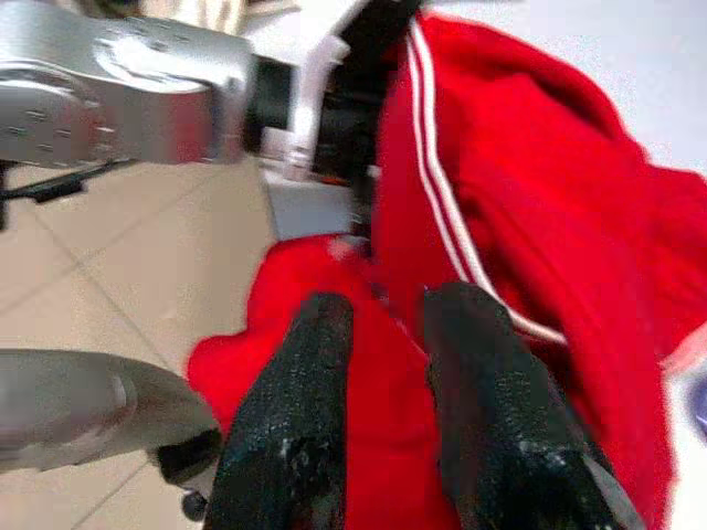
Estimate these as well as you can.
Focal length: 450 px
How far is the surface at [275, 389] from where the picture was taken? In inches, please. It's 2.6 inches away.
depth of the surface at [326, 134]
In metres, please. 0.210 metres.
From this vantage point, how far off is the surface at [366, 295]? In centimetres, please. Somewhere near 21.8 centimetres.
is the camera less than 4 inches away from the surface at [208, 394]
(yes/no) No
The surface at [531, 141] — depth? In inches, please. I'd estimate 7.8 inches.
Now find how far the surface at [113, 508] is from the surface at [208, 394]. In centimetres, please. It's about 92.5 centimetres.
